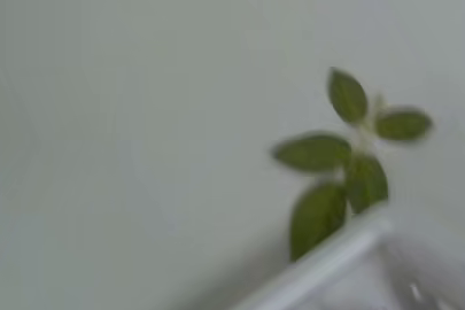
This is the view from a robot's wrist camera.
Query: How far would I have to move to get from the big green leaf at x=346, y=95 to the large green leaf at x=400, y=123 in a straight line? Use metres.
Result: Around 0.048 metres.
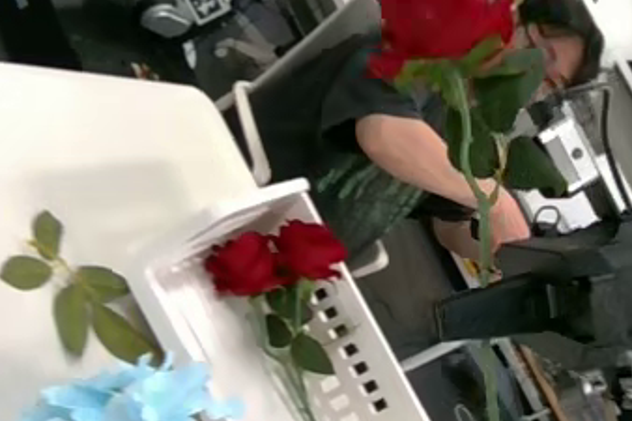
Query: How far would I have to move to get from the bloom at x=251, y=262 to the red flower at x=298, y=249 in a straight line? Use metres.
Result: Around 0.051 metres.
